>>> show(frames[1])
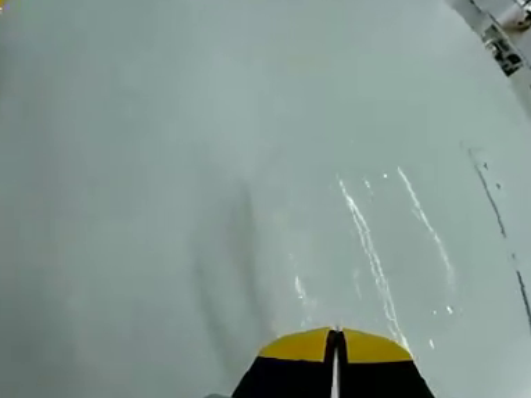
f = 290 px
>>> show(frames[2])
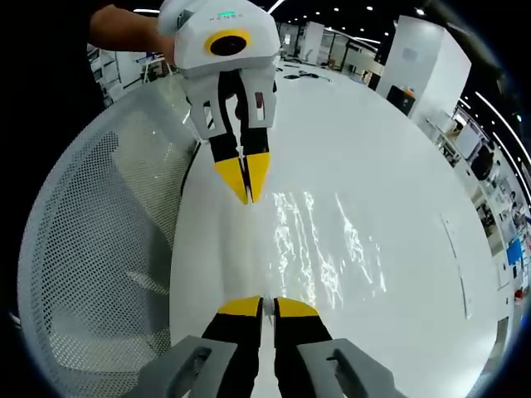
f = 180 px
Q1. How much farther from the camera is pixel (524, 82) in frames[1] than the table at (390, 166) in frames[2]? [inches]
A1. 37.7in

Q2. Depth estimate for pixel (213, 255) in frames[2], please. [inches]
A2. 7.8in

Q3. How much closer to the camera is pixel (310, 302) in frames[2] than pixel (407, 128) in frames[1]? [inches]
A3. 4.5in

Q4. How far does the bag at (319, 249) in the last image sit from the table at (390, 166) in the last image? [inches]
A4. 13.0in

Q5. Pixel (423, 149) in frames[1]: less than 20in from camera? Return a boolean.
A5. true

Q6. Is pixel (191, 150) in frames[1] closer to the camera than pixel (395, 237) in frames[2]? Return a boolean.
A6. true

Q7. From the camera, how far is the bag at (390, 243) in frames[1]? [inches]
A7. 8.7in

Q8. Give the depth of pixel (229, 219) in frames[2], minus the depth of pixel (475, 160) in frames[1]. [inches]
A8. -4.3in

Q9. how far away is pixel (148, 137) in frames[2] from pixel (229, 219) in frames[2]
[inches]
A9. 7.5in

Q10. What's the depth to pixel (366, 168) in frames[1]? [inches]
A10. 9.6in

